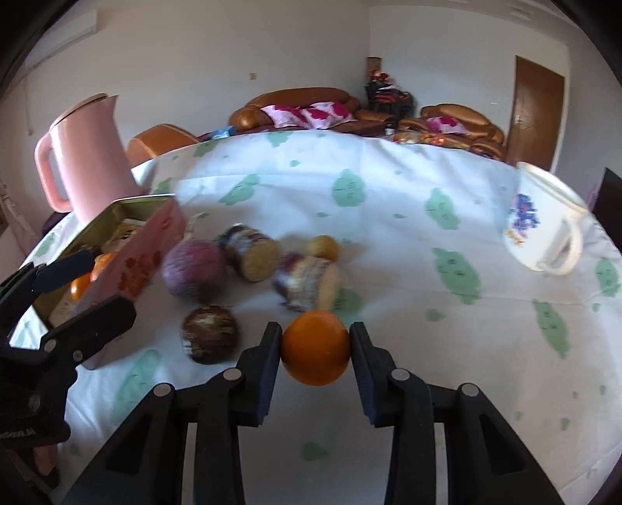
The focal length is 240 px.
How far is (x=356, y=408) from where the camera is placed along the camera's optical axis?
4.51 inches

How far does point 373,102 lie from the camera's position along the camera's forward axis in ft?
10.153

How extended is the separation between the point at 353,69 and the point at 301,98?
1571 mm

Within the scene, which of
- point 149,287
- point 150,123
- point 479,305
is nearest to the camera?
point 479,305

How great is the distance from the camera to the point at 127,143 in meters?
1.526

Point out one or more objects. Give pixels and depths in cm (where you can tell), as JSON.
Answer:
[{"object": "mug", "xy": [544, 229]}, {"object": "tin", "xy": [128, 249], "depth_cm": 16.4}, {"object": "pink kettle", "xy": [91, 155]}, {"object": "dark round fruit", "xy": [210, 334], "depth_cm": 13.0}, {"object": "purple fruit", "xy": [194, 270], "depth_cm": 14.6}, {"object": "counter", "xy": [428, 311], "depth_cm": 15.8}]

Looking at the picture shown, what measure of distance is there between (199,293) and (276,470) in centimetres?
12.2

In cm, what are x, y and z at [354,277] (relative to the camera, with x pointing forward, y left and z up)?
(18.7, -3.2, -0.8)

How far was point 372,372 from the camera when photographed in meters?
0.079

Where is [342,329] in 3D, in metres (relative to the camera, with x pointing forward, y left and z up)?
(0.112, -0.014, -0.030)

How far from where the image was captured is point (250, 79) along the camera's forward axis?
2.059m

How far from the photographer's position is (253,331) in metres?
0.155

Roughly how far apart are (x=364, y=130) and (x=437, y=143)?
45.09 inches

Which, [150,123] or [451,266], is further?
[150,123]

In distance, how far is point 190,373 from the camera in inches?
5.12

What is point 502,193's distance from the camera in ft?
0.789

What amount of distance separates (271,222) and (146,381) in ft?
0.640

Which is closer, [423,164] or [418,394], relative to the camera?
[418,394]
